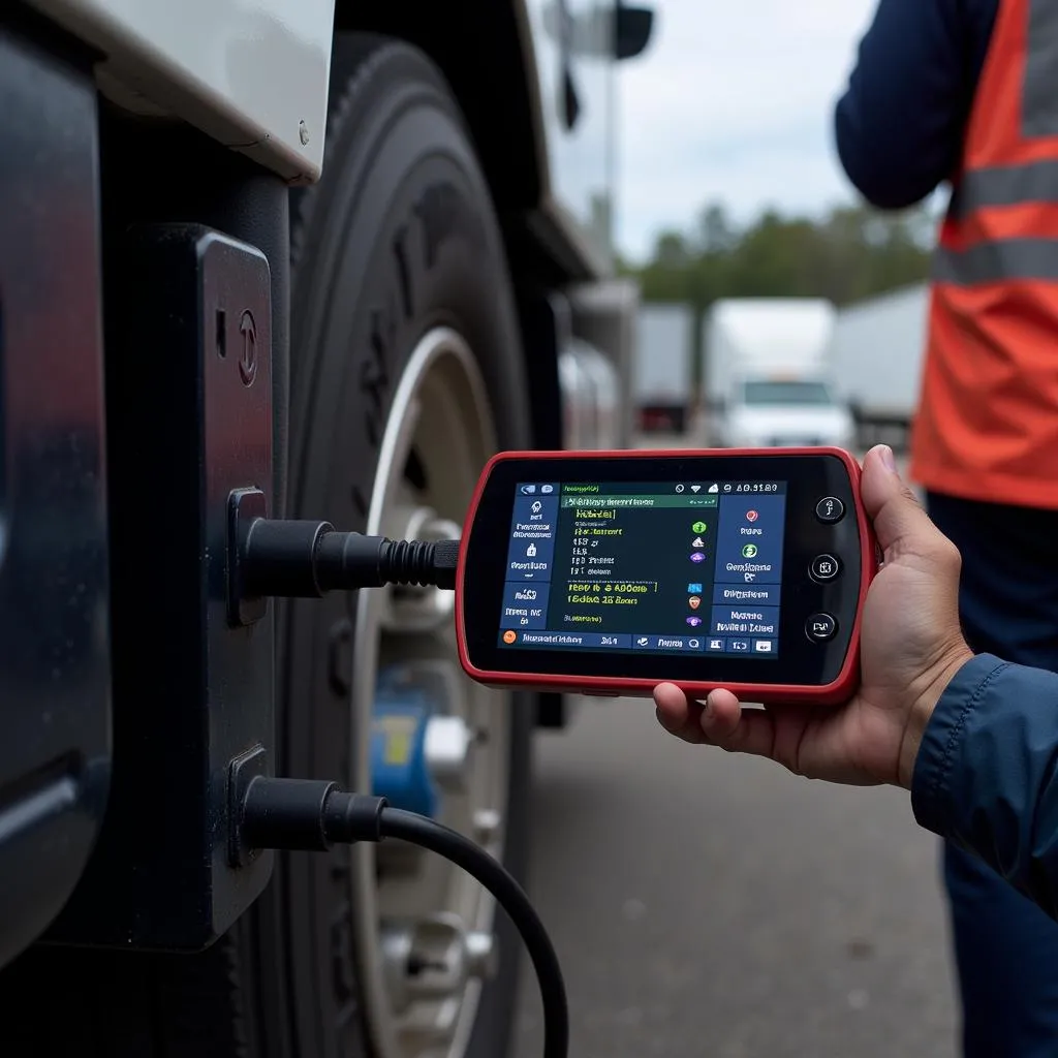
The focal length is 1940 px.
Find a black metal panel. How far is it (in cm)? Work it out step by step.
Pixel: (179, 584)
Edge pixels: (163, 950), (189, 224)
Span in pixels = √((189 − 163)² + (950 − 224)²) = 726 px
Real span ≈ 33.4 cm
Depth = focal length × real span / span in pixels = 1940 × 33.4 / 726 = 89.3 cm
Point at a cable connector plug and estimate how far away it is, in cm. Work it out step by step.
Pixel: (321, 557)
Edge pixels: (228, 550), (455, 567)
Span in pixels = √((455 − 228)² + (567 − 550)²) = 228 px
Real span ≈ 11.1 cm
Depth = focal length × real span / span in pixels = 1940 × 11.1 / 228 = 94.4 cm
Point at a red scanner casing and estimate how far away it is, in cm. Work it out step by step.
Pixel: (690, 688)
Edge pixels: (458, 596), (865, 599)
Span in pixels = √((865 − 458)² + (599 − 596)²) = 407 px
Real span ≈ 20.9 cm
Depth = focal length × real span / span in pixels = 1940 × 20.9 / 407 = 99.6 cm
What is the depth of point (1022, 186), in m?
1.352
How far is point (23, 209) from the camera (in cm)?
75.9
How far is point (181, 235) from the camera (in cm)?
88.0
